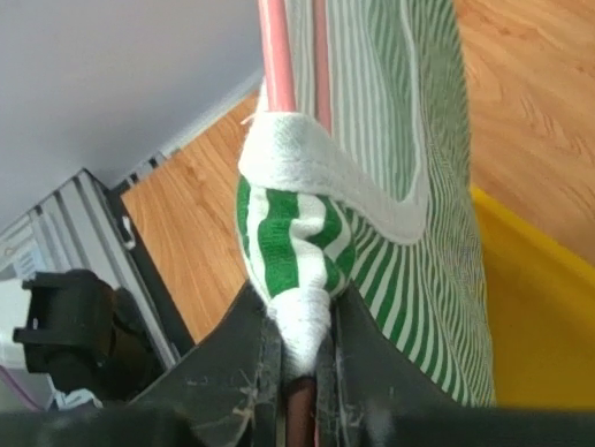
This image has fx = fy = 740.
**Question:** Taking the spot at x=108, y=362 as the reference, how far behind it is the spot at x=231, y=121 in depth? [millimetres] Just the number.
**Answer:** 226

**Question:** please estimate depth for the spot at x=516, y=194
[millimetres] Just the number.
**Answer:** 656

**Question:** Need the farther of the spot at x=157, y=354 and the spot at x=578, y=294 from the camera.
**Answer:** spot at x=157, y=354

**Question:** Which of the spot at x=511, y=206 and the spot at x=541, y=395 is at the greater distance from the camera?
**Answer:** spot at x=511, y=206

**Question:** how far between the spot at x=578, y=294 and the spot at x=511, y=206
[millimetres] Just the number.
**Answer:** 119

